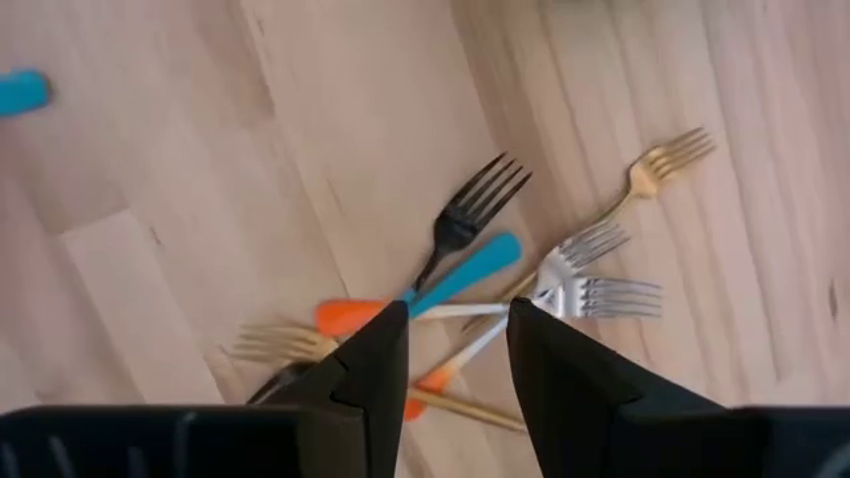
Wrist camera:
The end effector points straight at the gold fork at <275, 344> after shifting 9.7 centimeters to the left and 9.0 centimeters down.
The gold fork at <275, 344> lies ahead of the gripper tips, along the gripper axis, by 12.1 centimeters.
